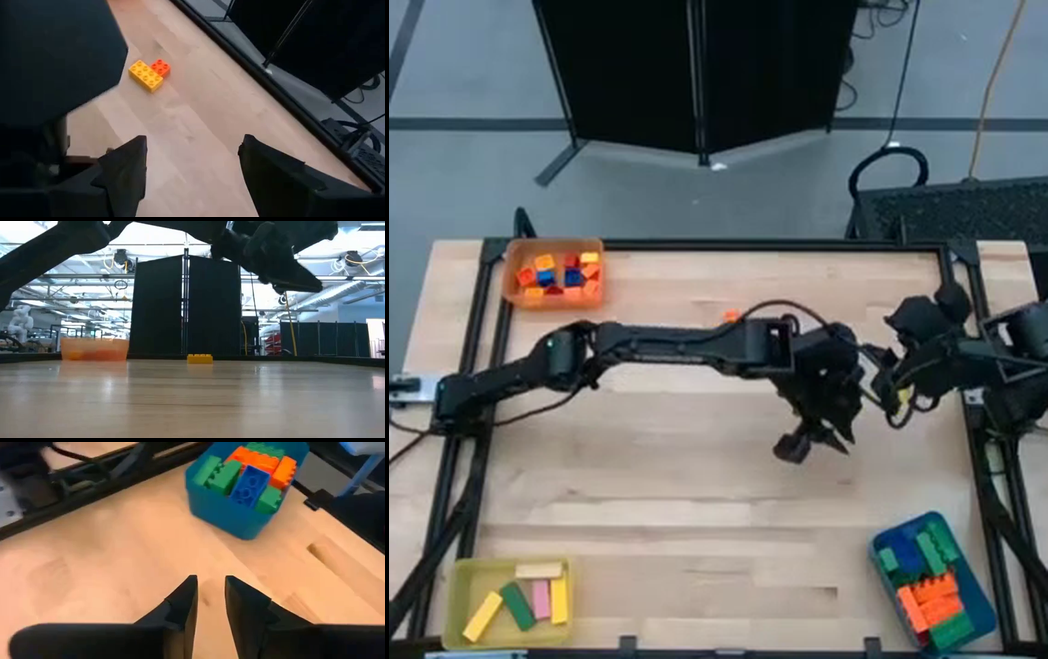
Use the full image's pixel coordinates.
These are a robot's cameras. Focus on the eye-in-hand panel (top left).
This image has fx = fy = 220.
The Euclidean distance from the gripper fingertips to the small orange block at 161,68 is 34.0 cm.
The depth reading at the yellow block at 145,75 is 42.0 cm.
